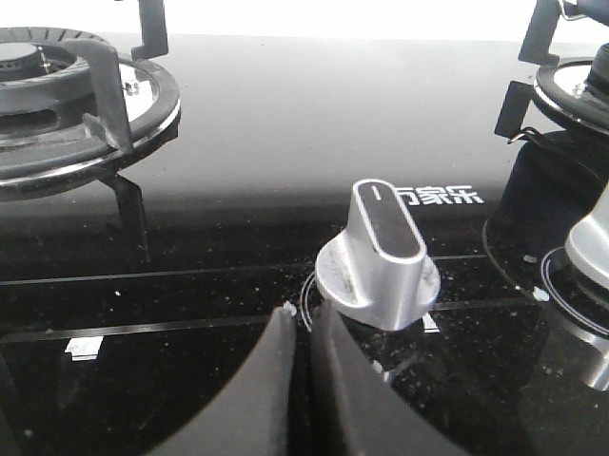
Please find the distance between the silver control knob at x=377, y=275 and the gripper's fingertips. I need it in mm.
Something like 36 mm.
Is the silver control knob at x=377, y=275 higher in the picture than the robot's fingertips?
Yes.
